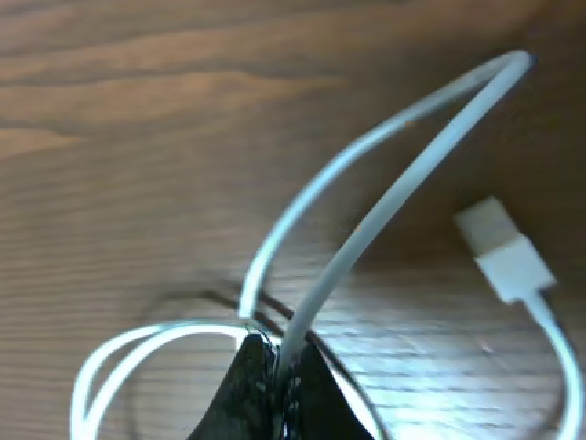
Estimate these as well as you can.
What's the distance from my viewpoint to pixel 128,338?
A. 0.528 m B. 0.357 m C. 0.242 m D. 0.164 m
Answer: D.
As seen in the photo, which lies farther from the camera: pixel 359,313 or pixel 88,104?
A. pixel 88,104 B. pixel 359,313
Answer: A.
Farther one, pixel 4,0 or pixel 359,109?
A. pixel 359,109 B. pixel 4,0
Answer: B.
Am I right that pixel 58,373 is closer to the camera than pixel 418,400, or not?
A. No B. Yes
Answer: A.
dist pixel 4,0 to pixel 88,104?
A. 0.121 m B. 0.065 m
Answer: B.
